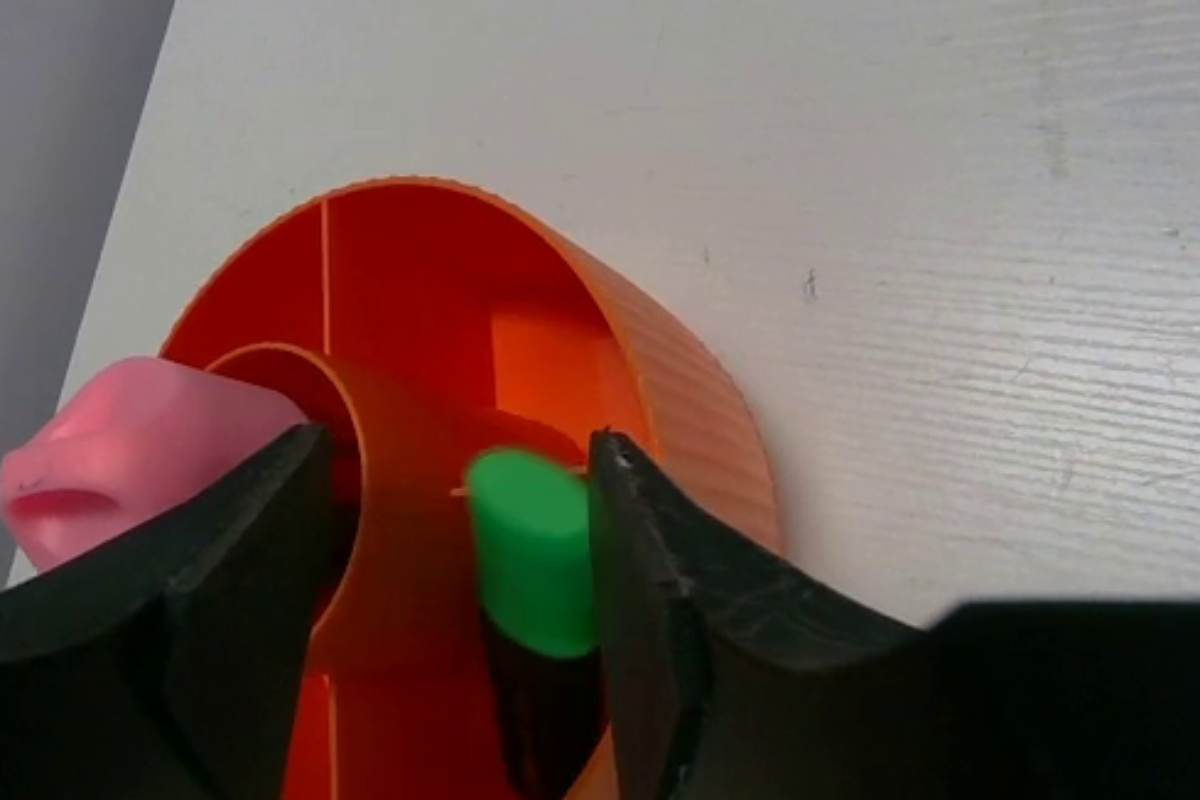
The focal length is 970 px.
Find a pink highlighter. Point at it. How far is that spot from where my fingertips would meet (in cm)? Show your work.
Where the fingertips would meet: at (454, 449), depth ≈ 14.9 cm
Pink highlighter: at (126, 455), depth ≈ 14.7 cm
Ahead = object depth − fingertip depth = 14.7 − 14.9 = -0.2 cm
Right of the fingertips ≈ -5.0 cm
Down from the fingertips ≈ 0.1 cm
Straight-line distance = √(ahead² + right² + down²) = √((-0.2)² + (-5.0)² + 0.1²) = 5.0 cm
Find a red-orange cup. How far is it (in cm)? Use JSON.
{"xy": [678, 381], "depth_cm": 19.3}
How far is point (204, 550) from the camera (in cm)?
9.5
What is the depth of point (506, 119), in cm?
32.3
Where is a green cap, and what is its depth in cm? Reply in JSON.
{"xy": [533, 548], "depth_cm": 17.1}
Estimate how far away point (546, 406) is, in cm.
25.9
